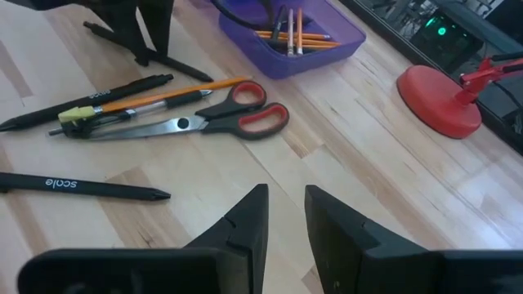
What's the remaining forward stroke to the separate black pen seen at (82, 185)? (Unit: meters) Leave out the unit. 0.070
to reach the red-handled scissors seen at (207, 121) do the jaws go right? No
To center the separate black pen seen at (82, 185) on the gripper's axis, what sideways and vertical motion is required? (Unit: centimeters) left: 14.0, down: 3.5
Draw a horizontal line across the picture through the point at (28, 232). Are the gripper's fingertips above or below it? Above
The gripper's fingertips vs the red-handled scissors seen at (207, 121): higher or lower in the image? Lower
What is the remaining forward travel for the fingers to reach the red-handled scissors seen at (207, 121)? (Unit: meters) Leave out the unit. 0.160
